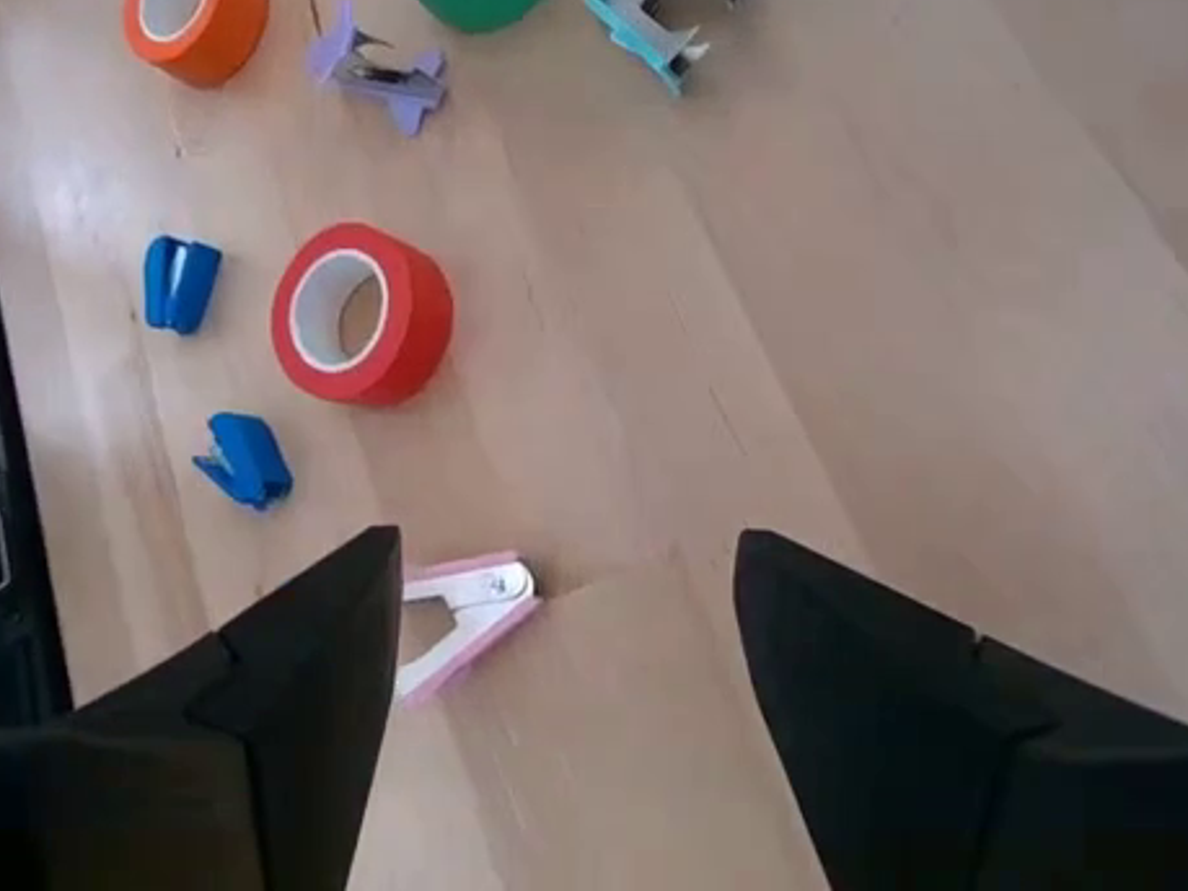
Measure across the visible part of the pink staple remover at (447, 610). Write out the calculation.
Physical span ~ 3.1 cm
Opposite edges: (420, 575), (480, 653)
Apparent span = sqrt((480 - 420)**2 + (653 - 575)**2) = 98 px
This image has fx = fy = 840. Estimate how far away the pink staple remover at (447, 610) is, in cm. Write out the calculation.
Depth = focal length * physical span / apparent span = 840 * 3.1 / 98 = 26.6 cm
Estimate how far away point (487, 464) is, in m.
0.282
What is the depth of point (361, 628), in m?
0.083
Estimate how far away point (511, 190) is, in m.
0.290
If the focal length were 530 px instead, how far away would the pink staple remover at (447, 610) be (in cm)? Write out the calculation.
Depth = focal length * physical span / apparent span = 530 * 3.1 / 98 = 16.8 cm
